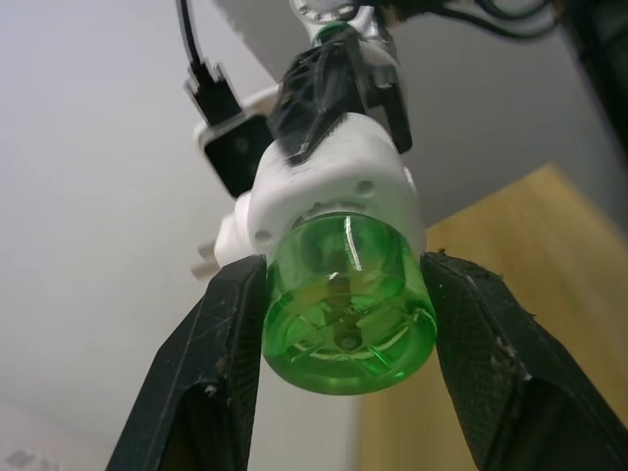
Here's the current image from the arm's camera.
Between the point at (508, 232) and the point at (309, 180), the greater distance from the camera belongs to the point at (508, 232).
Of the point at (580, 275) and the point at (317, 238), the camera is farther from the point at (580, 275).
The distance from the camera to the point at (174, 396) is 58 mm.
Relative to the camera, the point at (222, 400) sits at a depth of 60 mm.
